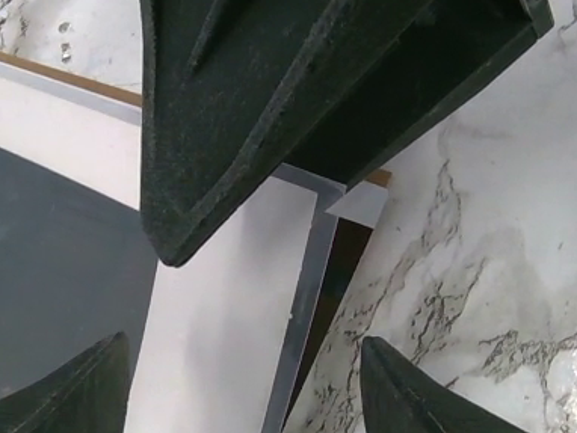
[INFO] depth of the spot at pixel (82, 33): 28.5 centimetres
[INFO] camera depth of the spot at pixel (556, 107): 23.1 centimetres
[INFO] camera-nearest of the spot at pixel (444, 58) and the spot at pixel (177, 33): the spot at pixel (177, 33)
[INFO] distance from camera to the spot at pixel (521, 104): 23.3 centimetres
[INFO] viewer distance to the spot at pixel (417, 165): 23.0 centimetres
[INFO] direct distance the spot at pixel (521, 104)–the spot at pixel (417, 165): 4.6 centimetres
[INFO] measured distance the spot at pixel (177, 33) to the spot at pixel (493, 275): 14.4 centimetres
